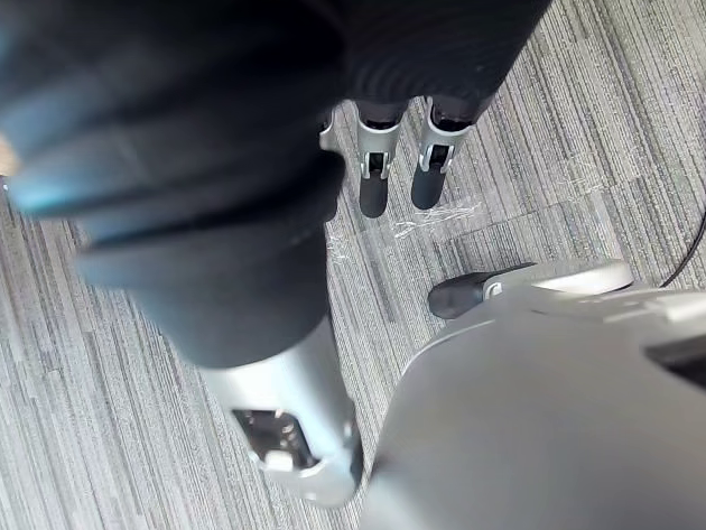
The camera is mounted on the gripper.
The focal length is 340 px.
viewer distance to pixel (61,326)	89 cm
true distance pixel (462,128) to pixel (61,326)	114 cm
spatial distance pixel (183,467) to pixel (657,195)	106 cm
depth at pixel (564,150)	56 cm
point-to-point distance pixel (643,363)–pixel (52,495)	143 cm
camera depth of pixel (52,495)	93 cm
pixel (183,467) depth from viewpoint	77 cm
